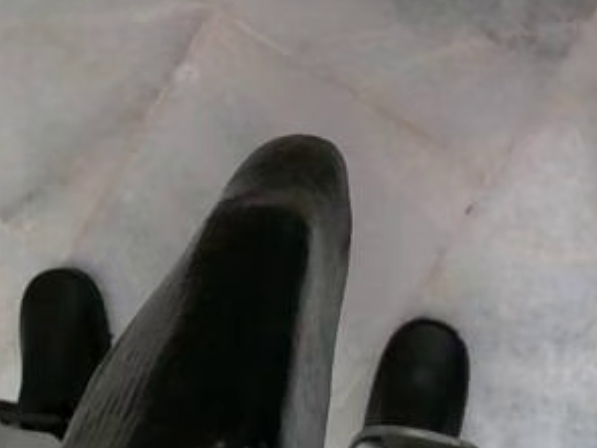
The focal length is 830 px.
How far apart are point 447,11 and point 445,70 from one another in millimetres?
51

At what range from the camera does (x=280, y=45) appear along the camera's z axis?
2.266ft

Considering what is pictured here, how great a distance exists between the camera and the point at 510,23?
2.142 ft

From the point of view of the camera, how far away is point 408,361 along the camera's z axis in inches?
25.00

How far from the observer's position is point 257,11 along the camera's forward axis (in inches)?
27.38

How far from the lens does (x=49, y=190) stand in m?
0.725

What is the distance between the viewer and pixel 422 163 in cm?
66.3

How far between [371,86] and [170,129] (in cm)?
17.5

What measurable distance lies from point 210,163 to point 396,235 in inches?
6.53

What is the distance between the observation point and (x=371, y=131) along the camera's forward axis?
67.3 centimetres

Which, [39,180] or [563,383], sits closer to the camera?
[563,383]

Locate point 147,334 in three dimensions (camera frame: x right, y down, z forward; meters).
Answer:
(-0.011, 0.008, 0.066)

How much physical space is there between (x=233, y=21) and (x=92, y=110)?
0.143 m

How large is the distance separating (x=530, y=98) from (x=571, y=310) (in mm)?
170

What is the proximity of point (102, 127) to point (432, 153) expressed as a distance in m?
0.282

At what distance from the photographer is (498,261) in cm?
64.7

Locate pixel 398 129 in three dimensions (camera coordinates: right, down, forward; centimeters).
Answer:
(8.2, -7.8, 66.9)

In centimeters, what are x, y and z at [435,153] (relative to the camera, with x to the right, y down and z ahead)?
(11.1, -5.7, 66.2)

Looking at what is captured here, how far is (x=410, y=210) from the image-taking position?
26.13 inches
